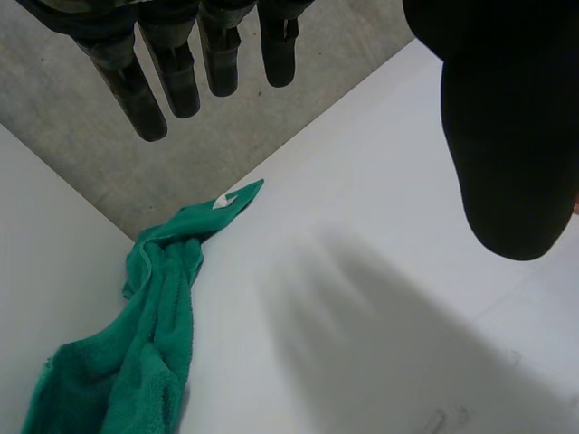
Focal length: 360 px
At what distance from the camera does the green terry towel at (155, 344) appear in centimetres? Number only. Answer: 32.8
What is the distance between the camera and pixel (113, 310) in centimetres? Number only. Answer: 46.9
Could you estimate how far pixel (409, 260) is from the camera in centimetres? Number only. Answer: 23.6
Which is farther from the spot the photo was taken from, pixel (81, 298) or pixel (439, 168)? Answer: pixel (81, 298)
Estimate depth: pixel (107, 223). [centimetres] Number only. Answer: 62.1
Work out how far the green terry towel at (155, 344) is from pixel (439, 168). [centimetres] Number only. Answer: 29.7
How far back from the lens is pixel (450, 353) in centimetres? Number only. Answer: 17.2
